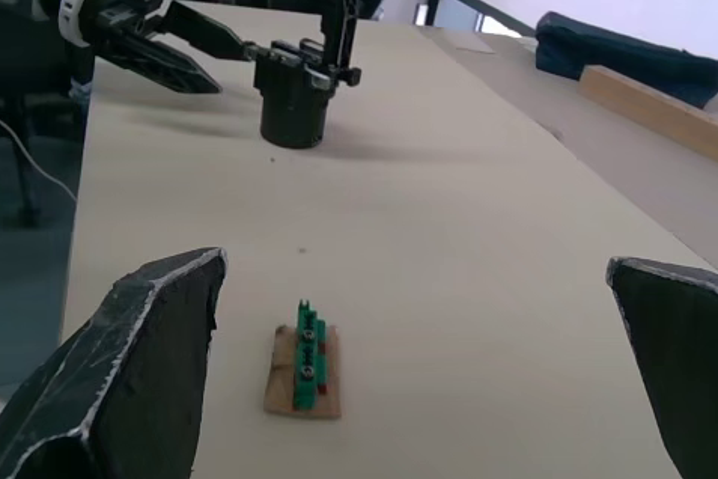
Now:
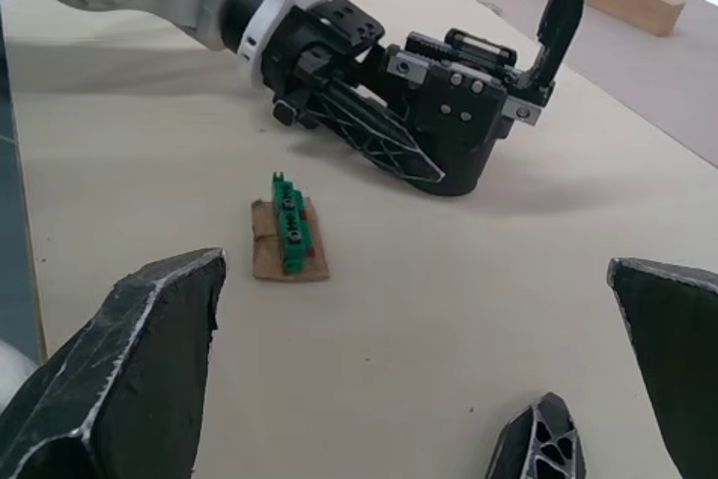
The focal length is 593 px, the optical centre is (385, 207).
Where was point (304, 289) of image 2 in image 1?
[311, 428]
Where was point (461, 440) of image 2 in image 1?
out of view
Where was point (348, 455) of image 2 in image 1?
out of view
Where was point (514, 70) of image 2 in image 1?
moved
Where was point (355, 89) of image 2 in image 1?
moved
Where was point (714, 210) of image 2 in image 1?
out of view
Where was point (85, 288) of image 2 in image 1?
hidden
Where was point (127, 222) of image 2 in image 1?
hidden
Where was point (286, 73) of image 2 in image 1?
moved
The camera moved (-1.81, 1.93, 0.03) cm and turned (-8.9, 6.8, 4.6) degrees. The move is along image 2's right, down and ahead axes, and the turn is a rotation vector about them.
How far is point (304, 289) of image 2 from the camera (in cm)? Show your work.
Match in image 1: (311, 428)
Lens distortion: small
Corrected for the turn = (311, 428) rotated by (8.9, -6.8, -4.6) degrees = (257, 339)
Shift in y = 339 - 289 = 50 px
Pixels from centre = 339 - 207 = 132 px
Depth = (focal length · move down - pixels from centre · move ahead) / shift = (593 · 1.93 - 132 · 0.03) / 50 = (1144.49 - 3.96) / 50 = 1140.53 / 50 = 22.8 cm
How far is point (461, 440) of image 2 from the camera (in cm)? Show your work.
Match in image 1: out of view, so can't triangulate
Estimated depth ≈ 18.8 cm
